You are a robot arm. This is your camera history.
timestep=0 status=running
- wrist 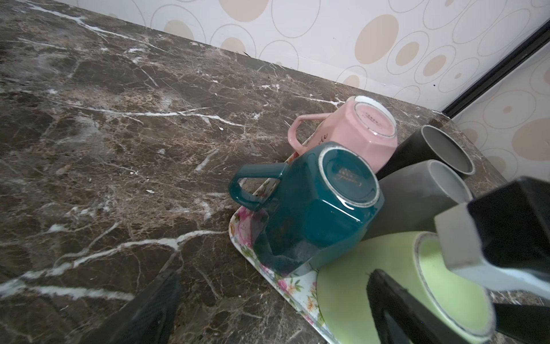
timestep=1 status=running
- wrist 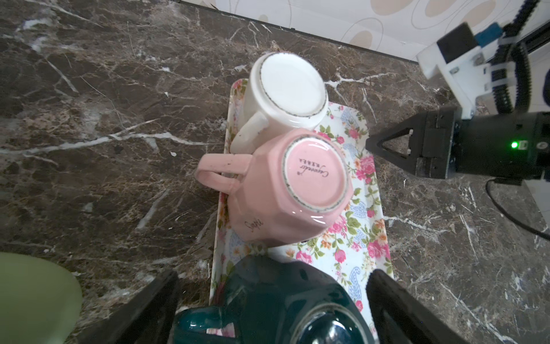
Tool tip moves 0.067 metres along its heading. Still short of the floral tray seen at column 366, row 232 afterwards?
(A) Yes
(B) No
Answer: A
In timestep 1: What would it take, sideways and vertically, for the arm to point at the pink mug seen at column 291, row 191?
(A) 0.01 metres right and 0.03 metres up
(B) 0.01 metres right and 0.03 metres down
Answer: A
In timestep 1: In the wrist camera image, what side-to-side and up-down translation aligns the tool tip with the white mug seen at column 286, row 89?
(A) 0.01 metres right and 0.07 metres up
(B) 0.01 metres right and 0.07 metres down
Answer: A
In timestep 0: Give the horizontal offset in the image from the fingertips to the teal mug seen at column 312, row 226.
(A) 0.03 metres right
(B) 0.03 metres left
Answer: A
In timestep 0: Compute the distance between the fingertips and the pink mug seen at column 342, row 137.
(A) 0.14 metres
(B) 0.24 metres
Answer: A
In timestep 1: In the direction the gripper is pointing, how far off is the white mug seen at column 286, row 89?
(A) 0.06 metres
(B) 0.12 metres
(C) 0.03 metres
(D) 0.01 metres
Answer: B
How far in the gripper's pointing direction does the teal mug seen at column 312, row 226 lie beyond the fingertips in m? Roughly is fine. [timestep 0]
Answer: 0.04 metres
